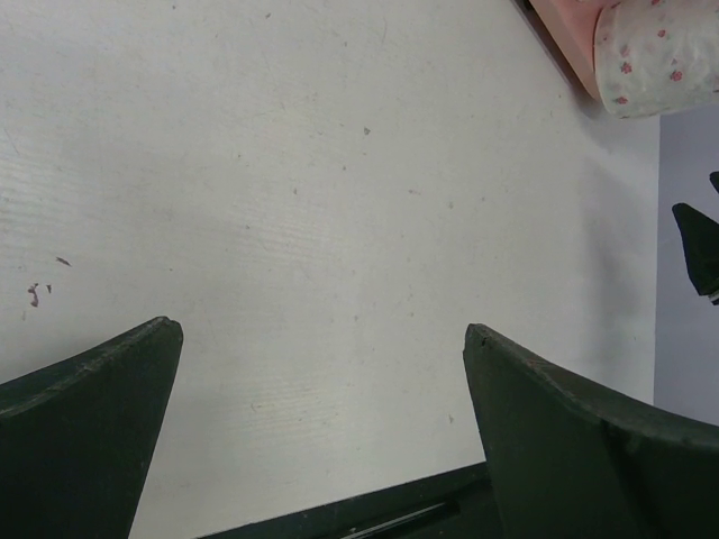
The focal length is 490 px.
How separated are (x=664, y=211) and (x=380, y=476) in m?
0.632

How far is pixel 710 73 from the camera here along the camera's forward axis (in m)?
0.424

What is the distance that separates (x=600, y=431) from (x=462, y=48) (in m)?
0.358

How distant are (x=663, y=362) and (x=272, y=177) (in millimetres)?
668

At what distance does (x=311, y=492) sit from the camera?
266mm

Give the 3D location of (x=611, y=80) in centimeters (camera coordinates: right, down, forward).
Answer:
(23.8, -17.9, 47.0)

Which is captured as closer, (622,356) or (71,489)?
(71,489)

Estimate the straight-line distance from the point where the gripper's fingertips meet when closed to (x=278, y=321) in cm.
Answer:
10.9

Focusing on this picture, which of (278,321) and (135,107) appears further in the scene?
(278,321)

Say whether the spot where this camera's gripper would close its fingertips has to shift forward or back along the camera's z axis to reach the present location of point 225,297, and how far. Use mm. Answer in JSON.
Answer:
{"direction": "forward", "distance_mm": 83}

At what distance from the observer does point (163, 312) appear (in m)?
0.211

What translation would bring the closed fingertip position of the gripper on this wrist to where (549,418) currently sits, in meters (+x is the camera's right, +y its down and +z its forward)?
(0.047, 0.008, -0.059)

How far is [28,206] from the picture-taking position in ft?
0.577

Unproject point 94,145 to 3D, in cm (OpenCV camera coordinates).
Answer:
(-10.8, -5.1, 19.3)

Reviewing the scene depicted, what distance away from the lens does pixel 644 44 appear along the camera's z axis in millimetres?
443

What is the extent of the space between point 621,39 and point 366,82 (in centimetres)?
29.9

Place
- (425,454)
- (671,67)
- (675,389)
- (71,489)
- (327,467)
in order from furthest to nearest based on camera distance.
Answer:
(675,389), (671,67), (425,454), (327,467), (71,489)

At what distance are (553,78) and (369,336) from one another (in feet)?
1.114

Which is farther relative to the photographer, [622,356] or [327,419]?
[622,356]

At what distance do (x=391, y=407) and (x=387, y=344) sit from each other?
0.041 metres

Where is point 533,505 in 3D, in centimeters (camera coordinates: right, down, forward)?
(3.5, 4.7, 9.8)

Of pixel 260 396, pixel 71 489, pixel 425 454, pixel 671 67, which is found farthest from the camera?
pixel 671 67

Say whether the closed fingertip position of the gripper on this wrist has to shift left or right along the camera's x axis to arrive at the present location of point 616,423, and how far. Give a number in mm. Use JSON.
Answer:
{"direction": "right", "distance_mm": 51}

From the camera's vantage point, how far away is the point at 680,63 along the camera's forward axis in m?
0.430

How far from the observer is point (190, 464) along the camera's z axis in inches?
8.59

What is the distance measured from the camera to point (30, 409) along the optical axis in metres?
0.076

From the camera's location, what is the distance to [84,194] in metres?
0.189
